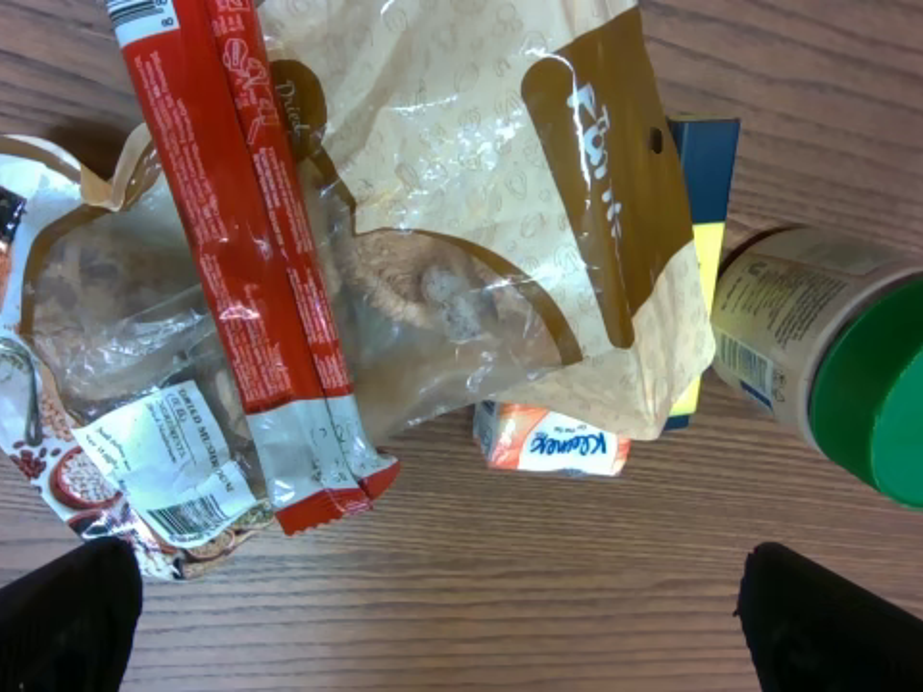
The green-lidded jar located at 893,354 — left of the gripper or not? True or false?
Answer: False
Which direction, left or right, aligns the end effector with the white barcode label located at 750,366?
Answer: right
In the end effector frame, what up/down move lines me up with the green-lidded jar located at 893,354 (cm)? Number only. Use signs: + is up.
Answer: +0.1
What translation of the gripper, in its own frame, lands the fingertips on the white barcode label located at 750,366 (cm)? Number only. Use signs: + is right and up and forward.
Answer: [+10.3, -2.3, +11.7]
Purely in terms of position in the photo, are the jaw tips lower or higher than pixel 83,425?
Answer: Lower
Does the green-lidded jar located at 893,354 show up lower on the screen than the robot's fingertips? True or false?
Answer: False
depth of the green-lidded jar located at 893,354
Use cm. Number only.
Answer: 16.2
